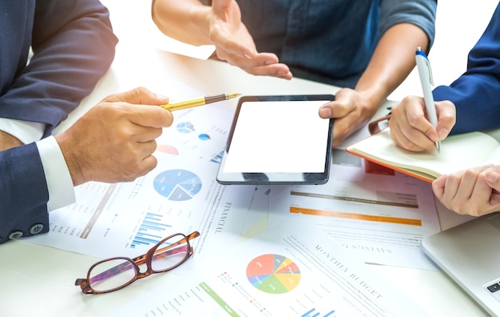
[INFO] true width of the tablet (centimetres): 14.1
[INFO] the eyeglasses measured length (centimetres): 14.1
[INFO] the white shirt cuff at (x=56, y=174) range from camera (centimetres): 83.2
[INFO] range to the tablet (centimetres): 90.6
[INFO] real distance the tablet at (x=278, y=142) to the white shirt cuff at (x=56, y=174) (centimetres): 26.2
